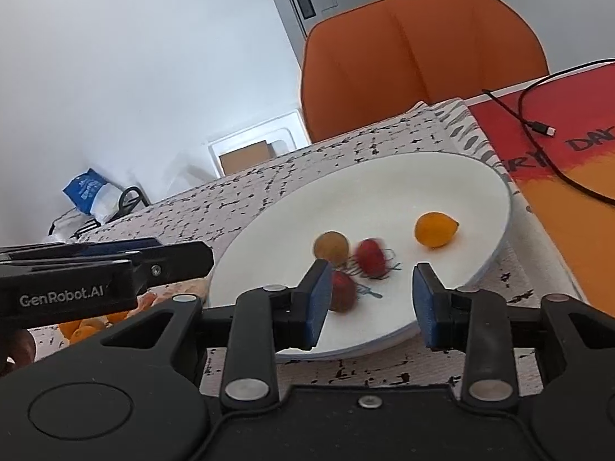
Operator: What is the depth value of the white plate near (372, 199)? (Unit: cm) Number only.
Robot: 33.5
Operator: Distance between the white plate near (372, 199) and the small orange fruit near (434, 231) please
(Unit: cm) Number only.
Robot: 8.2
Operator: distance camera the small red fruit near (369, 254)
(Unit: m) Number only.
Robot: 0.260
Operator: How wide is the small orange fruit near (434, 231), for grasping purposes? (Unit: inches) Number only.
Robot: 1.0
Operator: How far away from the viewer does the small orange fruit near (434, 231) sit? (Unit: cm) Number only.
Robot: 26.5
